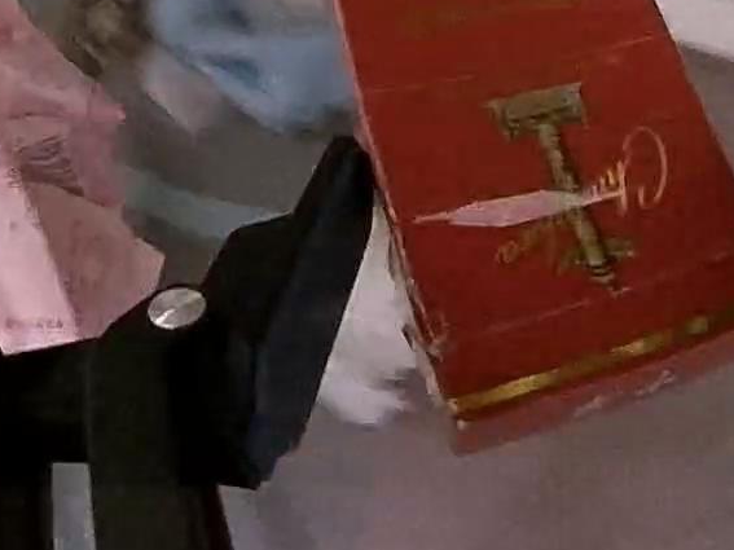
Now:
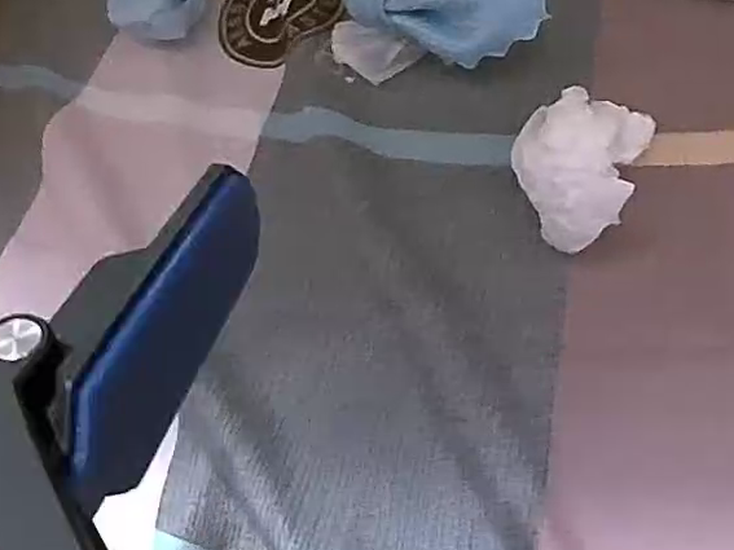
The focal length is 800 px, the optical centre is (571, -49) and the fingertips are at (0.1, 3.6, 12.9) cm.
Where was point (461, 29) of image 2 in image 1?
[264, 85]
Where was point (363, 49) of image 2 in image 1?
[178, 89]
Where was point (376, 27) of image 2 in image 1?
[185, 64]
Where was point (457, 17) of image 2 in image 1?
[260, 68]
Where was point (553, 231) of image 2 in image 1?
[335, 398]
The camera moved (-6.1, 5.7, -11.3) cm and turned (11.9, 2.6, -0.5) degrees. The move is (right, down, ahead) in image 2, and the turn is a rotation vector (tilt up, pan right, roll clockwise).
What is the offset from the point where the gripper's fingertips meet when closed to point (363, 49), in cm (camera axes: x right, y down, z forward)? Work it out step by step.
Same point in image 1: (178, 89)
Lens distortion: too large to triangulate
Depth ~ 35.4 cm
Right of the camera ~ -9.5 cm
Down from the camera ~ 4.5 cm
From the fingertips = (right, down, depth) - fingertips = (-9.5, 4.5, 35.4) - (0.1, 3.6, 12.9) = (-9.6, 0.9, 22.5) cm
Would closing now pinch that exact spot? no
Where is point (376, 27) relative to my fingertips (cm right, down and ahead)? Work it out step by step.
Same point in image 1: (185, 64)
Lens distortion: too large to triangulate
Depth ~ 35.2 cm
Right of the camera ~ -8.8 cm
Down from the camera ~ 3.5 cm
From the fingertips = (right, down, depth) - fingertips = (-8.8, 3.5, 35.2) - (0.1, 3.6, 12.9) = (-8.9, -0.1, 22.3) cm
Would closing now pinch that exact spot? no
